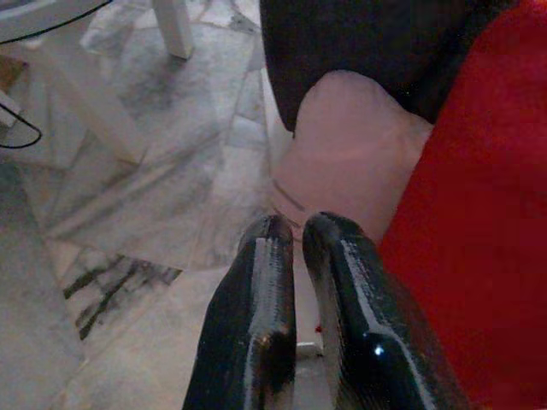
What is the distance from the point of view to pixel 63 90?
45.5 centimetres

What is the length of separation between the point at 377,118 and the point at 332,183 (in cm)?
10.5

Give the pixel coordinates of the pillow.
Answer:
(350, 146)

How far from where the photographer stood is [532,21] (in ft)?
0.772

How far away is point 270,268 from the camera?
7.0 cm

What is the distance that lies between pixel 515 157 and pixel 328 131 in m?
0.226

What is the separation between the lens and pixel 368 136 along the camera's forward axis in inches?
17.01

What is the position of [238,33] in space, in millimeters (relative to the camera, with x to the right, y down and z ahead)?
(-81, -421, 828)

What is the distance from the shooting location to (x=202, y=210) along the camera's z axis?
69.9 centimetres

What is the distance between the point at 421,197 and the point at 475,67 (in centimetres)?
13.4

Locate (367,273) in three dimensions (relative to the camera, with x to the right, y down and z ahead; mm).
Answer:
(18, 13, 66)

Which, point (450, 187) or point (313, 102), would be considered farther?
point (313, 102)

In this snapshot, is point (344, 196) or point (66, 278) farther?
point (66, 278)

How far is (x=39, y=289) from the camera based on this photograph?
2.117 ft

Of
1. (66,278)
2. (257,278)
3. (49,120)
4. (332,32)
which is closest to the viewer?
(257,278)

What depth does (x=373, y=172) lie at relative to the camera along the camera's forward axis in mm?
444

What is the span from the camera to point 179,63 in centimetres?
79.8

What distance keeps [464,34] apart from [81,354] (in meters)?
0.745
